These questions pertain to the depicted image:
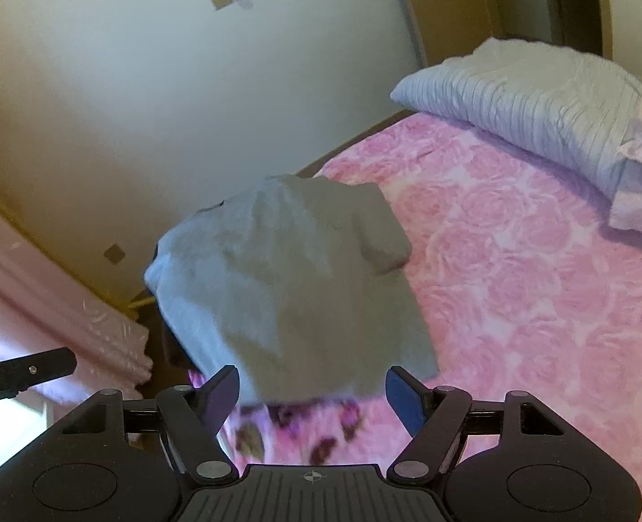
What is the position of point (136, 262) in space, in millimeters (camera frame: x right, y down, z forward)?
(-853, -6, 1336)

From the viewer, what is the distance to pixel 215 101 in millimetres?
1112

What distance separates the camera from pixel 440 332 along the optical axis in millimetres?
394

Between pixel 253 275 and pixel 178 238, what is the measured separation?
0.518 ft

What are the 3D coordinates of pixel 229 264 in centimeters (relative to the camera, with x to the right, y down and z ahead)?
(-11.7, 0.3, 40.5)

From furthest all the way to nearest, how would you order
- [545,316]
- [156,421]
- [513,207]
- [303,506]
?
[513,207]
[545,316]
[156,421]
[303,506]

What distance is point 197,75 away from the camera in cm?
101.6

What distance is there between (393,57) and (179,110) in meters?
0.969

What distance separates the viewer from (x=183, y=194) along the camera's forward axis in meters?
1.274

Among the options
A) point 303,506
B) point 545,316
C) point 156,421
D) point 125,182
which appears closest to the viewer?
point 303,506

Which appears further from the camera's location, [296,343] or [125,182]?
[125,182]

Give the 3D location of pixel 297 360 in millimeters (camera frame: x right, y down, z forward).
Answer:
(-27, 116, 368)

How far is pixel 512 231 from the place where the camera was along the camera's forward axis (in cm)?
44.5

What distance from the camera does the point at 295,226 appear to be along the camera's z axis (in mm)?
451

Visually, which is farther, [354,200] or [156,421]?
[354,200]

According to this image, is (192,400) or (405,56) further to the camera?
(405,56)

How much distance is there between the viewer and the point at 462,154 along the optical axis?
0.591m

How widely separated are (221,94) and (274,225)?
94.3 centimetres

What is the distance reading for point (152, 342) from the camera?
1251 millimetres

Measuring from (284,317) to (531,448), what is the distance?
0.342 m

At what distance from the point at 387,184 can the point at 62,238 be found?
1310 mm

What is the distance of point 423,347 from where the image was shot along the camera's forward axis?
390mm

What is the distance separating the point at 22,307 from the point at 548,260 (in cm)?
129.3
